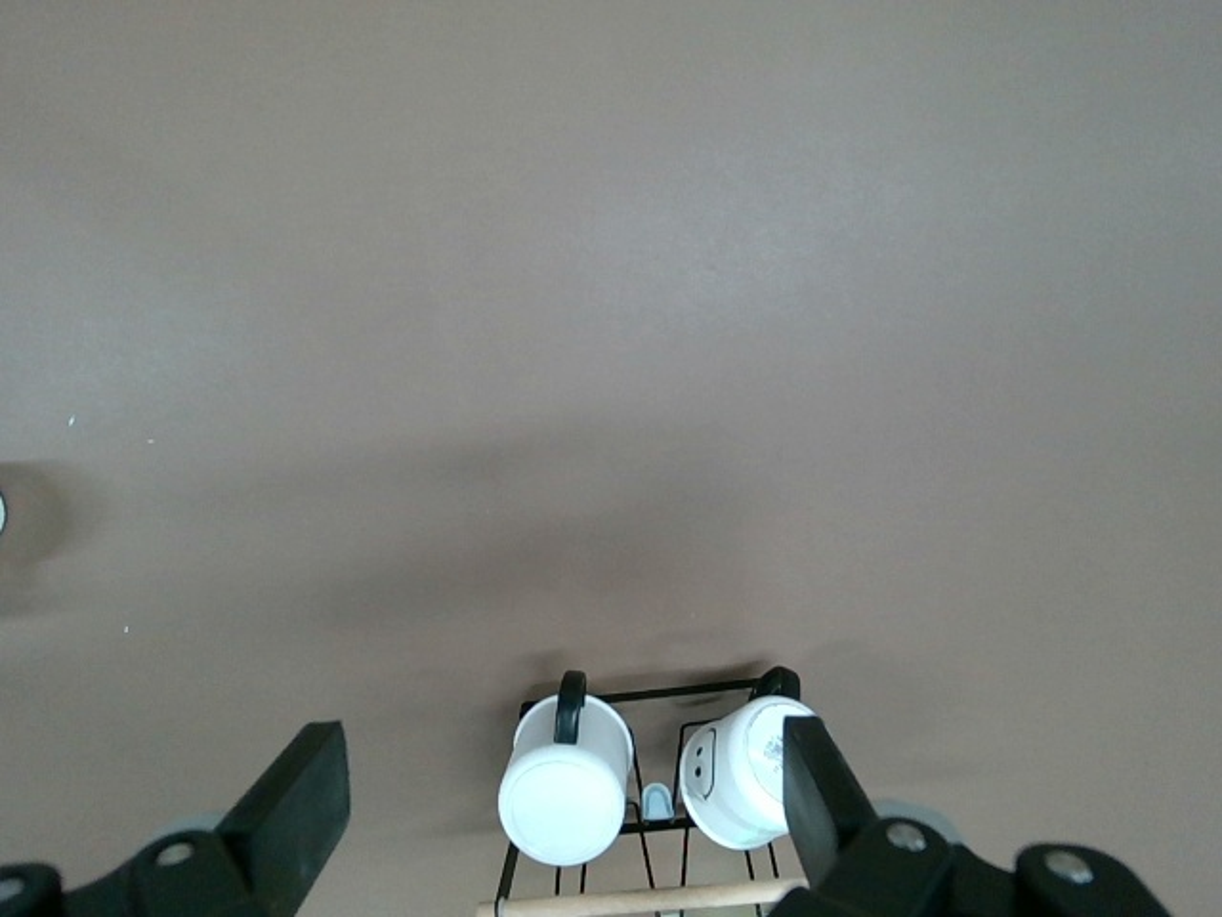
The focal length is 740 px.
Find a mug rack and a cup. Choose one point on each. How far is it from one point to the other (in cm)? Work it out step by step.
Mug rack: at (760, 887), depth: about 47.9 cm
Cup: at (562, 797), depth: about 48.2 cm
Gap in the image plane: about 14.2 cm
Depth gap = 48.2 - 47.9 = 0.3 cm
Distance = sqrt(gap in the image plane^2 + depth gap^2) = sqrt(14.2^2 + 0.3^2) = 14.2 cm
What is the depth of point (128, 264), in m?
0.585
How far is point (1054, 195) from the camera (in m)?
0.559
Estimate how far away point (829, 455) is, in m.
0.597
